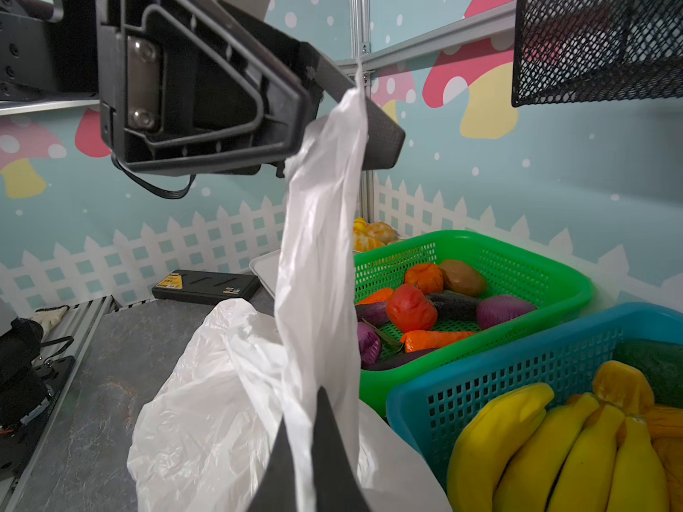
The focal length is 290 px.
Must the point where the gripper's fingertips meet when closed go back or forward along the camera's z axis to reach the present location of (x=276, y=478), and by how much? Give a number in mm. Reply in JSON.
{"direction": "back", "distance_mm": 35}

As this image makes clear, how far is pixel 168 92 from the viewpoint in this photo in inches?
3.89

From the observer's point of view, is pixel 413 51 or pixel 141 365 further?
pixel 413 51

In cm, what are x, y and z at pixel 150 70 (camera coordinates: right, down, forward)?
(-7.0, -6.3, 9.5)

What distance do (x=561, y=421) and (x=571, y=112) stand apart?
1.145 ft

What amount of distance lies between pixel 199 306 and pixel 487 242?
58.9 centimetres

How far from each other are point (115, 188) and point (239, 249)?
0.32 m

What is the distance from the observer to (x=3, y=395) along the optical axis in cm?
34.4

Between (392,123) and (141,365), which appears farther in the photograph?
(141,365)

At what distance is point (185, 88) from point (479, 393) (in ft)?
1.17

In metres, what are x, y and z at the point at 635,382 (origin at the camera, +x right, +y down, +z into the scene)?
(0.247, 0.100, 0.279)

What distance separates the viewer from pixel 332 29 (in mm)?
679

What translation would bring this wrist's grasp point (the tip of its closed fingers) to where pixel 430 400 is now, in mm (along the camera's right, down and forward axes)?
(99, 88, 210)

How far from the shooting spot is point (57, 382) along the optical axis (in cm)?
43.1

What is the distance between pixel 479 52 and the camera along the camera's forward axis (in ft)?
1.59

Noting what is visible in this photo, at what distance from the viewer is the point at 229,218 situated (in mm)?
729

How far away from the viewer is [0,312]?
312 millimetres

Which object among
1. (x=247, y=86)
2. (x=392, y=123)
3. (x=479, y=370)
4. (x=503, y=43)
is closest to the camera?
(x=247, y=86)

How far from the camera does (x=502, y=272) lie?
527 mm

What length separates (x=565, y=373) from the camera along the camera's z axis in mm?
359

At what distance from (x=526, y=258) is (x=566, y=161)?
14.1 cm

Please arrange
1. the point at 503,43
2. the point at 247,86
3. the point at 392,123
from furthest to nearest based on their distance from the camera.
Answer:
the point at 503,43 > the point at 392,123 > the point at 247,86

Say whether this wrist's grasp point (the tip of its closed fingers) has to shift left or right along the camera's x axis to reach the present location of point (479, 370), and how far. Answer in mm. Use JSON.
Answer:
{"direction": "right", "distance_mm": 150}

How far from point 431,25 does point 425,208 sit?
333 millimetres

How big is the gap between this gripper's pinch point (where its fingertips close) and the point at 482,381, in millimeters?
280

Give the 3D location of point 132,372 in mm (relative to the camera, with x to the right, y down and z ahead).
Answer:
(-360, 187, 460)
